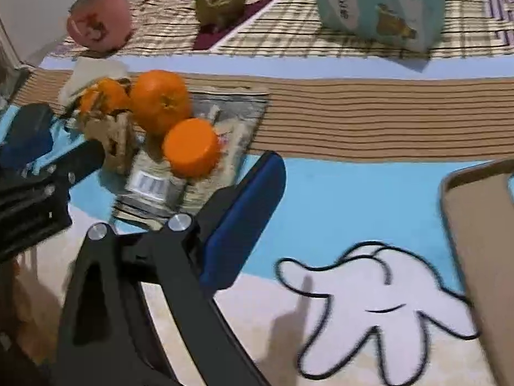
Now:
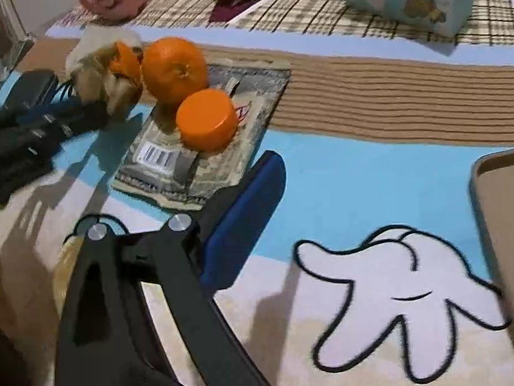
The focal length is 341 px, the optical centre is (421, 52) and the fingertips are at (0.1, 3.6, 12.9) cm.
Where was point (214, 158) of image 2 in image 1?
[201, 184]
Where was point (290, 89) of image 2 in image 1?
[268, 113]
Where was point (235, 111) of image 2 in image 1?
[218, 138]
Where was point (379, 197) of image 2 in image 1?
[354, 215]
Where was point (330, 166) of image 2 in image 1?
[307, 187]
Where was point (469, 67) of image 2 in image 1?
[441, 82]
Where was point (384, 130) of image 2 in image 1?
[358, 150]
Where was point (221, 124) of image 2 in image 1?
[205, 151]
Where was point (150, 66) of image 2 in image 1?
[138, 100]
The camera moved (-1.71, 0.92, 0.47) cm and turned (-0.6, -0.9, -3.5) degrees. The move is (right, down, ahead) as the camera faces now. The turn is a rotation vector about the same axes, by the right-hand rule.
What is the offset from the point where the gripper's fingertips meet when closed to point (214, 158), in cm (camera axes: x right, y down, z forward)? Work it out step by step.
Same point in image 1: (201, 184)
Lens distortion: too large to triangulate
Estimated depth ≈ 16.0 cm
Right of the camera ≈ -11.7 cm
Down from the camera ≈ 6.0 cm
From the fingertips = (right, down, depth) - fingertips = (-11.7, 6.0, 16.0) - (0.1, 3.6, 12.9) = (-11.8, 2.4, 3.1) cm
Would closing now pinch that exact spot? no
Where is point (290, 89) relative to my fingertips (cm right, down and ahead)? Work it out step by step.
Same point in image 1: (268, 113)
Lens distortion: too large to triangulate
Estimated depth ≈ 21.5 cm
Right of the camera ≈ -8.7 cm
Down from the camera ≈ 2.5 cm
From the fingertips = (right, down, depth) - fingertips = (-8.7, 2.5, 21.5) - (0.1, 3.6, 12.9) = (-8.8, -1.1, 8.6) cm
Would closing now pinch that exact spot? no
